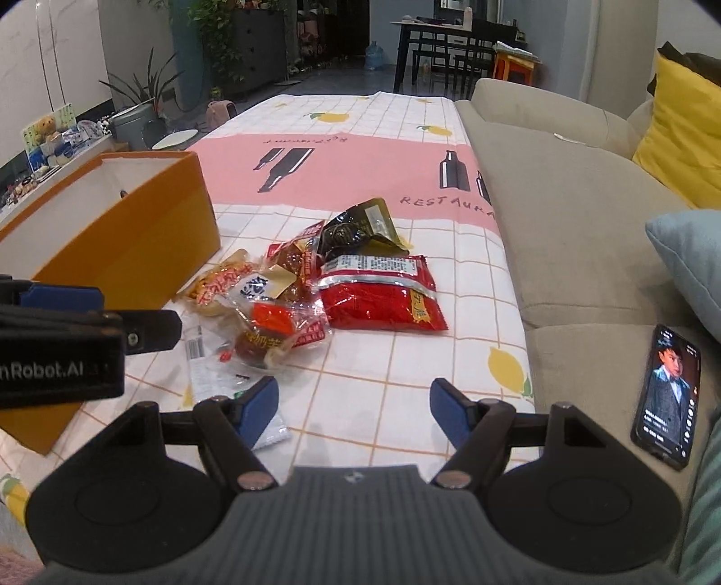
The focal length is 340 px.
Measured end to end, the big red bag seen at <364, 291> is approximately 10.0 cm.
Measured from the camera, the big red bag seen at <364, 291> is 26.8 cm away.
The orange box seen at <139, 246> appears at a camera distance of 24.2 cm.
